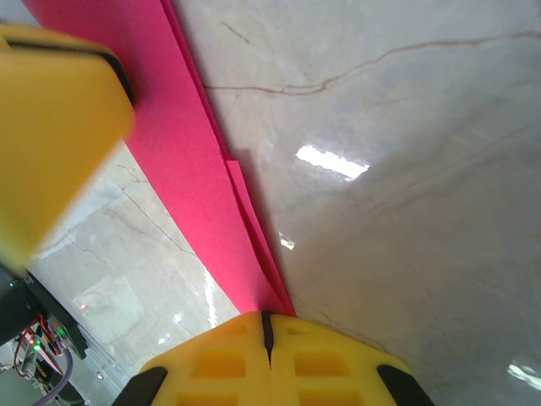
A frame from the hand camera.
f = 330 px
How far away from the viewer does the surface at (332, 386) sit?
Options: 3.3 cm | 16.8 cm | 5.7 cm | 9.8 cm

5.7 cm

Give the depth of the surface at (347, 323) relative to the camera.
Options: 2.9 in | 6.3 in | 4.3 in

2.9 in

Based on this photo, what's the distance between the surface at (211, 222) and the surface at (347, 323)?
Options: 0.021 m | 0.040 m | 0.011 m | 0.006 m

0.040 m

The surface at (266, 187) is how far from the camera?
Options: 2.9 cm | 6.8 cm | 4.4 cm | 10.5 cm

6.8 cm

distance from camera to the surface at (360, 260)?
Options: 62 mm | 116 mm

62 mm

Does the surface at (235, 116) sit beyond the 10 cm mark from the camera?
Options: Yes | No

No

